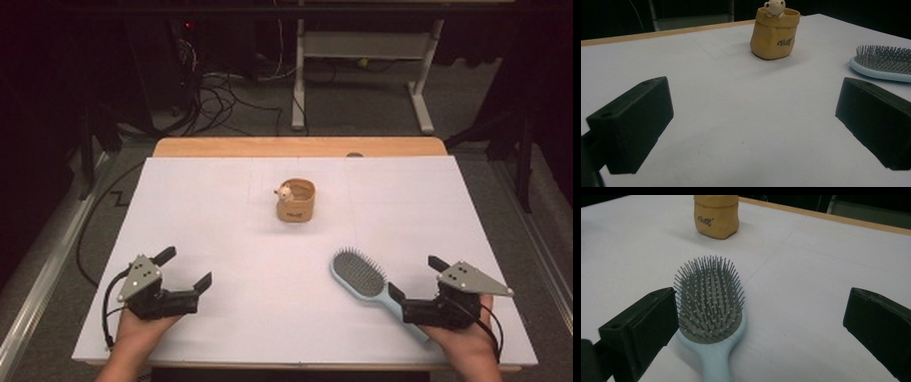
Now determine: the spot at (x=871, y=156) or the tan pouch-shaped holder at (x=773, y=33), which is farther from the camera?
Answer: I think the tan pouch-shaped holder at (x=773, y=33).
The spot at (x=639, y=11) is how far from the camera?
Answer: 1.362 m from the camera.
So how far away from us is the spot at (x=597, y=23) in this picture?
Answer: The camera is 1.277 m from the spot at (x=597, y=23).
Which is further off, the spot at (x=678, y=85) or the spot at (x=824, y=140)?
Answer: The spot at (x=678, y=85) is more distant.
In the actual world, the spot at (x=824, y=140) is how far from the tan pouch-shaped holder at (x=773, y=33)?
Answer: About 0.189 m.
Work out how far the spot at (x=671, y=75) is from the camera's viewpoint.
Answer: Estimated at 0.250 m.
